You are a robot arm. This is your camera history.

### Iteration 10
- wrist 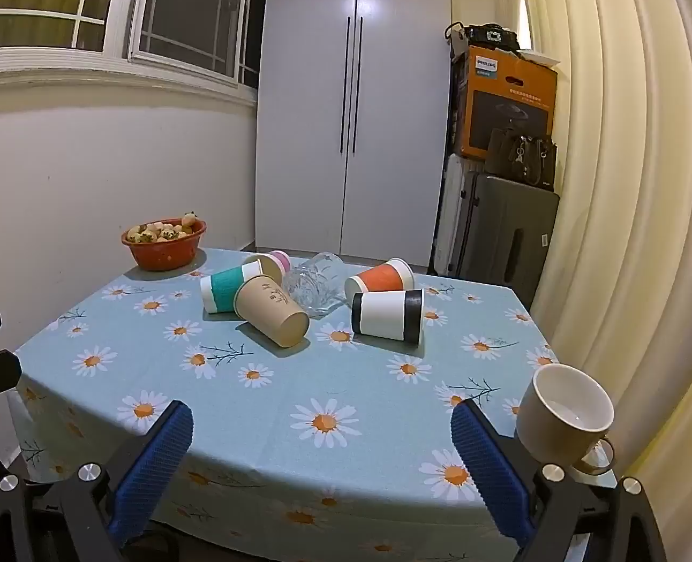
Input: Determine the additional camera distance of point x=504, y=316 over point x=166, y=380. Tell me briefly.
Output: Point x=504, y=316 is farther by 220 millimeters.
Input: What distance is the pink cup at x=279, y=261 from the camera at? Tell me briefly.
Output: It's 517 millimeters away.
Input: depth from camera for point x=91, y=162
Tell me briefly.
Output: Roughly 652 millimeters from the viewpoint.

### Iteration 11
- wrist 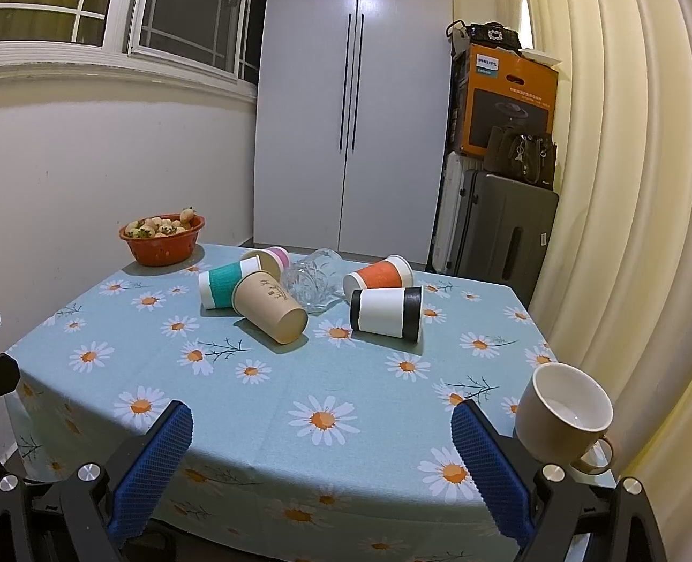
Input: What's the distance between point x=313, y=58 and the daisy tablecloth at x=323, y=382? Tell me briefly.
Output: I get 1720 millimeters.
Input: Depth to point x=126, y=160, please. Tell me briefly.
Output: About 797 millimeters from the camera.
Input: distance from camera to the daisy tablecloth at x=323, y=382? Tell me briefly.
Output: I'd estimate 341 millimeters.
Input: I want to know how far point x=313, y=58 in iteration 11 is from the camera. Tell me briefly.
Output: It's 1454 millimeters away.
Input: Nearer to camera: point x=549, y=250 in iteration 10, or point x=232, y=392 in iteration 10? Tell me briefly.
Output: Point x=232, y=392 in iteration 10 is the nearer one.
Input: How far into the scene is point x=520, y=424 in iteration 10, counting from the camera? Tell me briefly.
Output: 270 millimeters, roughly.
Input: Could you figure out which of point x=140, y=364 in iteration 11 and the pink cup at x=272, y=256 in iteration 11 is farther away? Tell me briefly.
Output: The pink cup at x=272, y=256 in iteration 11 is more distant.
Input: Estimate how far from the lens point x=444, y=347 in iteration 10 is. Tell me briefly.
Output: Looks like 433 millimeters.
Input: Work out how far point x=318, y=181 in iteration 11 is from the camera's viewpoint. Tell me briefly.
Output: 1728 millimeters, roughly.
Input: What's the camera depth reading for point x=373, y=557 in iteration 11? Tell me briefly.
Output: It's 273 millimeters away.
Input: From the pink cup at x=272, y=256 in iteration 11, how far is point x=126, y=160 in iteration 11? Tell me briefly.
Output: Around 722 millimeters, point to point.
